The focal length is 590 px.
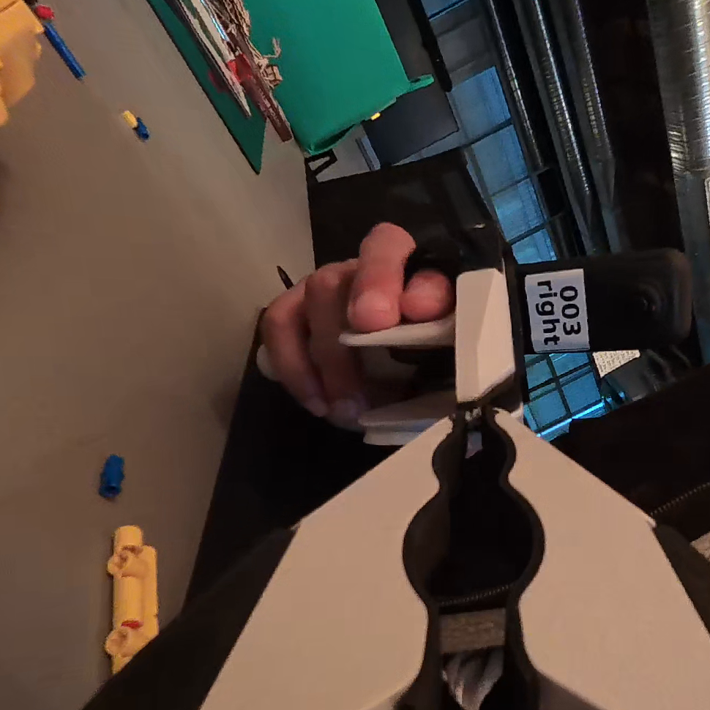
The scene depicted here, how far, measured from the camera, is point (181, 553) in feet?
0.69

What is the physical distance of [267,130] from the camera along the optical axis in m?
1.02

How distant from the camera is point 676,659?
6.0 cm

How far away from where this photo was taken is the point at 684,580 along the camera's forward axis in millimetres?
72

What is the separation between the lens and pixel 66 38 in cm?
39.5

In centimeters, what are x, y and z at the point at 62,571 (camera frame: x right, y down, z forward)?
(-7.2, 5.9, 16.3)

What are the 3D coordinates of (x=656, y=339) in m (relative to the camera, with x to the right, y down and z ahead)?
(0.143, -0.006, 0.261)

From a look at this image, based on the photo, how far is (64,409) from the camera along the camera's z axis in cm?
20.4

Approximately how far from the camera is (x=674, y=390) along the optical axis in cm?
39.9

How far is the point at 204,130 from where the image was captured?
23.81 inches

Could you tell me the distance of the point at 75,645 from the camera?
15.1 cm
